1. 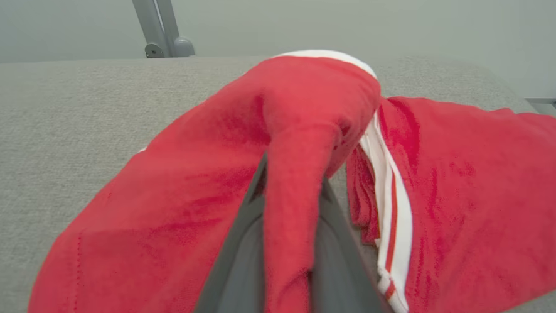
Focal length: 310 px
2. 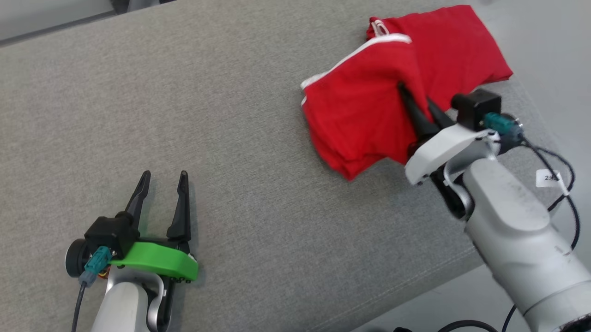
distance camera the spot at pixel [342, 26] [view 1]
55.4 centimeters.
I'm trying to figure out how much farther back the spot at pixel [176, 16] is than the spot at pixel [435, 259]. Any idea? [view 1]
37.7 centimeters.
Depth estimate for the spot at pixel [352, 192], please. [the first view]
21.1 centimeters.
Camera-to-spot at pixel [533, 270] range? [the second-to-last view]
17.4 centimeters.
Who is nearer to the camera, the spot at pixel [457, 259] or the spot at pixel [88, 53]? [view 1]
The spot at pixel [457, 259].
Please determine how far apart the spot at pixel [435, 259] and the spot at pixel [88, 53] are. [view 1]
69.1 centimeters.
